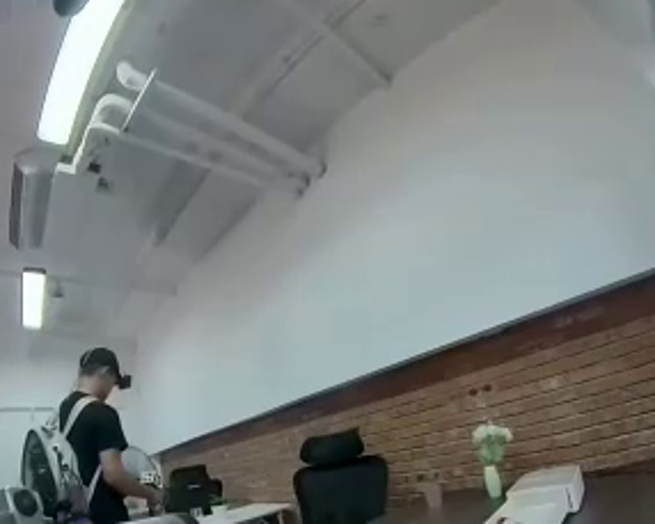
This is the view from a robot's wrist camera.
closest to lens, the surface at (578, 252) or the surface at (610, 495): surface at (610, 495)
camera-to-brick wall seen at (601, 355) distance (m): 1.08
Euclidean the brick wall seen at (601, 355)–the surface at (589, 472) (m): 0.48
real distance the surface at (262, 300) to the surface at (610, 495) (m): 2.39
the surface at (72, 236) depth (from camera) (m): 2.66
the surface at (262, 300) z-depth (m): 2.60
